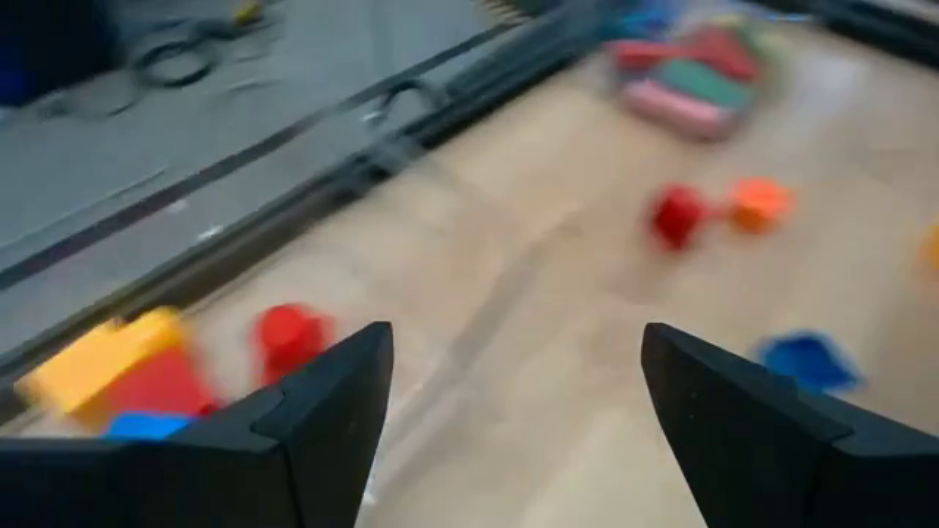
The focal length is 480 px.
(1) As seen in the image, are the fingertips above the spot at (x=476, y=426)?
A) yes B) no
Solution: A) yes
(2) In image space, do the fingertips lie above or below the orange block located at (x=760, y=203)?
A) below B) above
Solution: A) below
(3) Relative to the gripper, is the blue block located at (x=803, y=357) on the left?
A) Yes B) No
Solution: B) No
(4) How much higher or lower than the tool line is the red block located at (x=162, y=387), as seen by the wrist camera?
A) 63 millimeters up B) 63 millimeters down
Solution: B) 63 millimeters down
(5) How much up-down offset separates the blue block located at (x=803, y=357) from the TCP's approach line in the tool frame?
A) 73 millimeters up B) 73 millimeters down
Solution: B) 73 millimeters down
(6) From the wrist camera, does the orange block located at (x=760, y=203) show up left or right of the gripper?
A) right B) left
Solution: A) right
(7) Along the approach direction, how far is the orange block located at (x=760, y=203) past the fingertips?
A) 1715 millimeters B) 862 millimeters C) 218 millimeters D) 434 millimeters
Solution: C) 218 millimeters
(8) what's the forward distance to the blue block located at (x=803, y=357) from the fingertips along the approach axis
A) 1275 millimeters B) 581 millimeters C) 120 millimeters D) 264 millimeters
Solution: C) 120 millimeters
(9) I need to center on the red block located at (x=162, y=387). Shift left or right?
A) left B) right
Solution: A) left
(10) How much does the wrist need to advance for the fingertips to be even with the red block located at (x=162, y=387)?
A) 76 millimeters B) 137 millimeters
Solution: A) 76 millimeters
